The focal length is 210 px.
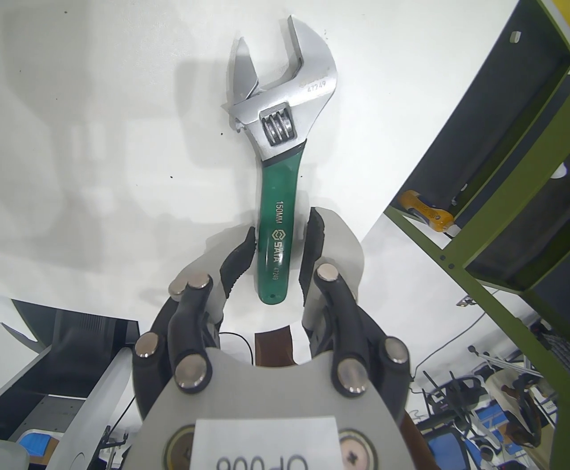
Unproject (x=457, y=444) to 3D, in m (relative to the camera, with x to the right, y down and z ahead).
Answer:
(1.751, 2.043, 1.775)

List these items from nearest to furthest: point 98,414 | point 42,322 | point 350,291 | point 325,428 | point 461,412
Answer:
point 325,428 < point 350,291 < point 98,414 < point 42,322 < point 461,412

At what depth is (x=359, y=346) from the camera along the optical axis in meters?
0.062

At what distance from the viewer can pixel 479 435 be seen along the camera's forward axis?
6.176 ft

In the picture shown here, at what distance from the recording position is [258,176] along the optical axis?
112mm

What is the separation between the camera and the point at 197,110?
0.300 feet

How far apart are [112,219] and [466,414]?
3263mm

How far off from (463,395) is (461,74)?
3.291m

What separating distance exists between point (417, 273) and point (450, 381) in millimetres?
2163

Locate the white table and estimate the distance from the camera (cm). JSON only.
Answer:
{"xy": [111, 132], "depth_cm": 9.3}

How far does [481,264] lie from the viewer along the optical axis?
495 mm

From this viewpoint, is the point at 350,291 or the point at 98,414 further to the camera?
the point at 98,414

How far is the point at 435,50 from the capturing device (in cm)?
8.5

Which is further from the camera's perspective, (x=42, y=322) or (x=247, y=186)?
(x=42, y=322)

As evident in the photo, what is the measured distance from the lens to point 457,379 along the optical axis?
223.9 cm

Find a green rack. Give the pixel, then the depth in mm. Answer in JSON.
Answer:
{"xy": [467, 249], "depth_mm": 417}

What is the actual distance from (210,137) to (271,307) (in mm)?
135

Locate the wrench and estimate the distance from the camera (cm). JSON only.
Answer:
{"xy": [281, 177], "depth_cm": 10.4}

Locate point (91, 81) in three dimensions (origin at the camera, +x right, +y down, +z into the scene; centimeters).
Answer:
(-7.4, -6.0, 8.1)

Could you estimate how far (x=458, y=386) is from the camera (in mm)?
2152
